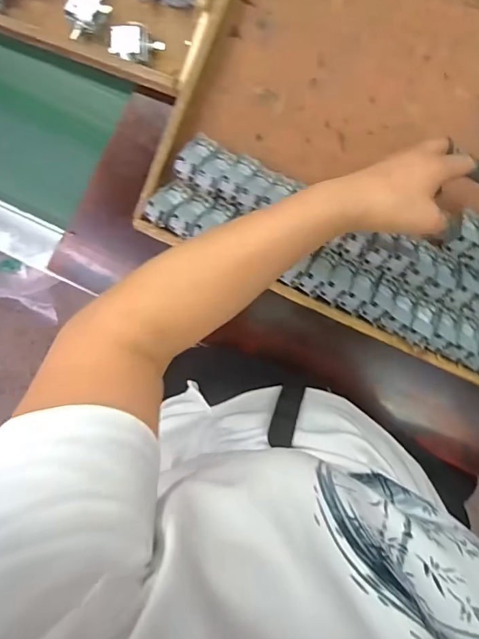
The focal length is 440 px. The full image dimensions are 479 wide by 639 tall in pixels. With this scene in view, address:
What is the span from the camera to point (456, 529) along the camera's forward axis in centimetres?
30.2

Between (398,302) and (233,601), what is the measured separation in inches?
13.61

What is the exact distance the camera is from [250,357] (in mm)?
532

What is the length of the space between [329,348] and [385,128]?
0.861 feet

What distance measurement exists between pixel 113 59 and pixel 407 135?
344mm

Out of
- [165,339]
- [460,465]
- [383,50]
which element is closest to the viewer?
[165,339]

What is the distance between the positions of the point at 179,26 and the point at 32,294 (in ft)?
2.36

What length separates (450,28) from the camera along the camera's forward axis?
15.79 inches

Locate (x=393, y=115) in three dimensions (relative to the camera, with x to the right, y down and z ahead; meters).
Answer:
(0.169, -0.225, 0.440)

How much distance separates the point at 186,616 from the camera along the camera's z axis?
0.577 feet

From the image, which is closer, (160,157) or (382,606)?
(382,606)

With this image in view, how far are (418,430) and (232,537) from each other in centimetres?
36.1

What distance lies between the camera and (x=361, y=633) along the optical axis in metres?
0.20

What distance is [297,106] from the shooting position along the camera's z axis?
0.46 meters

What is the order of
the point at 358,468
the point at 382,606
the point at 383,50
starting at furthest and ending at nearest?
the point at 383,50 → the point at 358,468 → the point at 382,606

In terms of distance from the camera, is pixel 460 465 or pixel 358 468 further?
pixel 460 465

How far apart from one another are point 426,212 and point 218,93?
10.73 inches

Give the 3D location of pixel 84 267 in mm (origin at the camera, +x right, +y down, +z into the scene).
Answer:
(-185, -68, 555)

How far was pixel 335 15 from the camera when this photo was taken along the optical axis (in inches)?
16.68

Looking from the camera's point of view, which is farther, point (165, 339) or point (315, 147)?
point (315, 147)

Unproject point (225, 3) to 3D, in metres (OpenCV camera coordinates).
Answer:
(-0.014, -0.329, 0.419)

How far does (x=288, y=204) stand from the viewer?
0.33 metres

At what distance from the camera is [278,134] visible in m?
0.47
